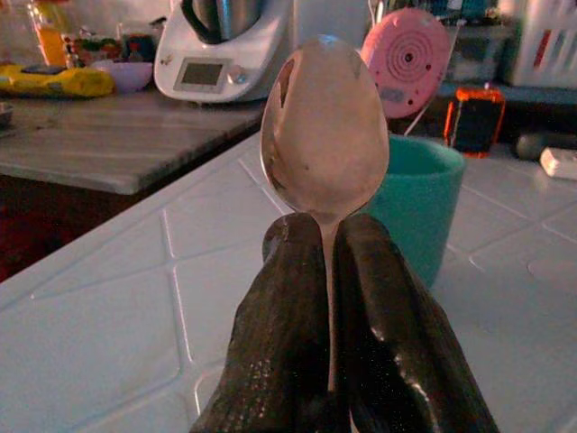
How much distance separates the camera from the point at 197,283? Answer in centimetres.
23.8
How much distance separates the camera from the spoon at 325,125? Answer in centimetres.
11.3
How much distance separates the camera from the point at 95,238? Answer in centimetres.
29.2
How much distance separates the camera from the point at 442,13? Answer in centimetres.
52.3
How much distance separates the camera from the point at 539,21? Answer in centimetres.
47.9
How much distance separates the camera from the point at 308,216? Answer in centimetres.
10.1
